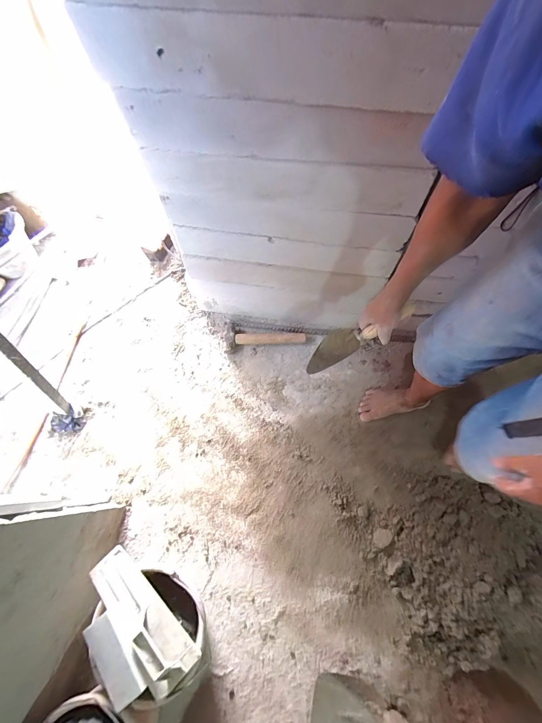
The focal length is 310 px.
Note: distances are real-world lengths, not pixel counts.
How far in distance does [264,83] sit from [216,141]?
143 mm

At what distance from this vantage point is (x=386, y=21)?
41.0 cm

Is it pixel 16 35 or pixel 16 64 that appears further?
pixel 16 64

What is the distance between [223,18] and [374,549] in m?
1.15

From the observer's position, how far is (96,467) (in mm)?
963

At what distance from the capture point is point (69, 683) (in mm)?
725

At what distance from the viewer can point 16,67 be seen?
1.881 feet

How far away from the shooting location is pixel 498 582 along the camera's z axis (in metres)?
0.78

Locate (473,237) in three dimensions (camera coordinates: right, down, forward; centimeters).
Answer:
(29.3, -18.0, 44.9)

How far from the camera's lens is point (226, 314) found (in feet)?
3.77

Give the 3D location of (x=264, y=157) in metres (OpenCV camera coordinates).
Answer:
(-0.013, -0.394, 0.601)

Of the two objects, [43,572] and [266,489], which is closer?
[43,572]

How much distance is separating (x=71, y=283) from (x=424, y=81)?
1.11 metres

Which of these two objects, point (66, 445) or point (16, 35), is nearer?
point (16, 35)

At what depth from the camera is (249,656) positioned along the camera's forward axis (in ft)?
2.60

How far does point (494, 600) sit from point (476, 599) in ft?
0.14

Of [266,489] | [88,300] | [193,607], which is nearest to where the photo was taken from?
[193,607]

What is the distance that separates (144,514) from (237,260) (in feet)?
2.59

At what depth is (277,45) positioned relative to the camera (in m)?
0.44

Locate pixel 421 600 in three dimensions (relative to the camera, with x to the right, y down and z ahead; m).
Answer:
(0.390, 0.618, 0.801)

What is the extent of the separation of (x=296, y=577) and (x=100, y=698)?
0.49 metres

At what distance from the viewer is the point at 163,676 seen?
2.059 ft

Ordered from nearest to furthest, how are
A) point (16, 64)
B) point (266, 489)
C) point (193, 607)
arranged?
1. point (16, 64)
2. point (193, 607)
3. point (266, 489)
